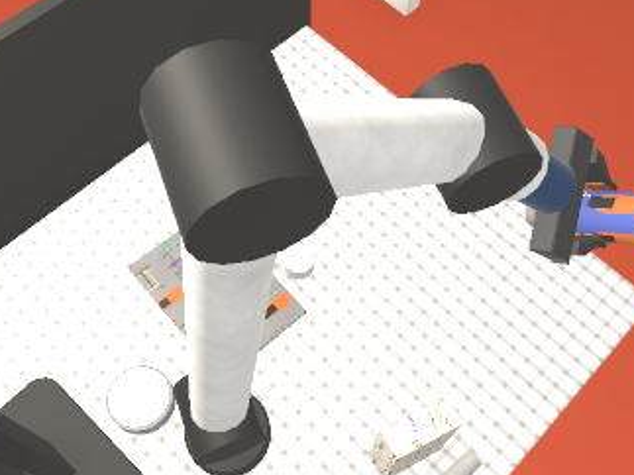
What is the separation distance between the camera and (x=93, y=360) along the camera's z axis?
1.01 m

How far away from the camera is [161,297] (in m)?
1.04

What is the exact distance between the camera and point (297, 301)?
1.04 m

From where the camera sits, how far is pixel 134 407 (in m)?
0.95

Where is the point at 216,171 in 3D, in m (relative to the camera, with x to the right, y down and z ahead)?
(-0.048, -0.031, 0.349)

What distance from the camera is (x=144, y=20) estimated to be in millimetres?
974

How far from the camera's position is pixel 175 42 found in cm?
105.1

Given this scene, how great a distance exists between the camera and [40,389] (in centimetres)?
98.2

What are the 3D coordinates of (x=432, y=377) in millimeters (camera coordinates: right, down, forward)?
(161, 194, 1002)

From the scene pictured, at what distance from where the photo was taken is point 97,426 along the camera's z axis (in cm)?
96.2

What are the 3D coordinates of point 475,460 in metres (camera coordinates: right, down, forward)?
(0.205, 0.287, 0.929)

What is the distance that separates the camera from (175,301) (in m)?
1.03
